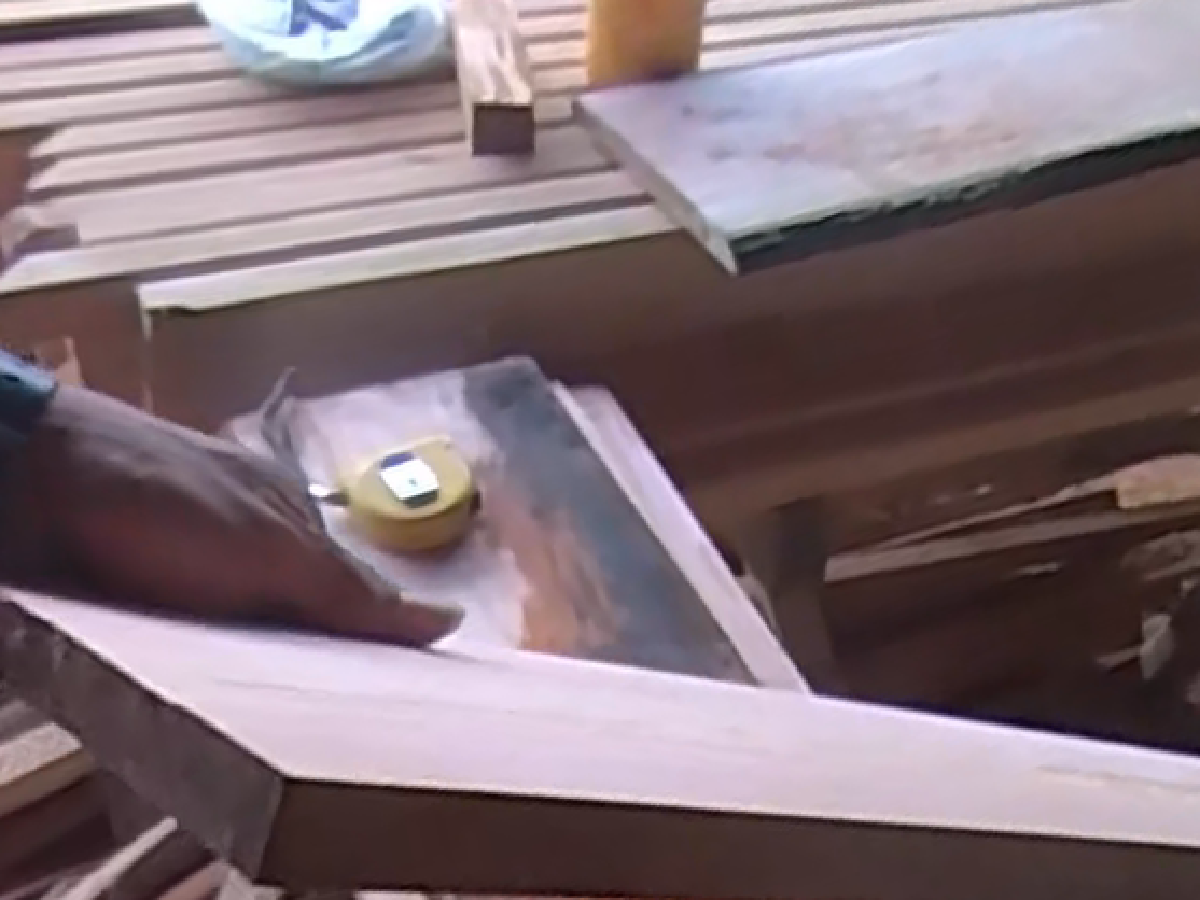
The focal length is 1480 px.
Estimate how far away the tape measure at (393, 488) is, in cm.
82.6
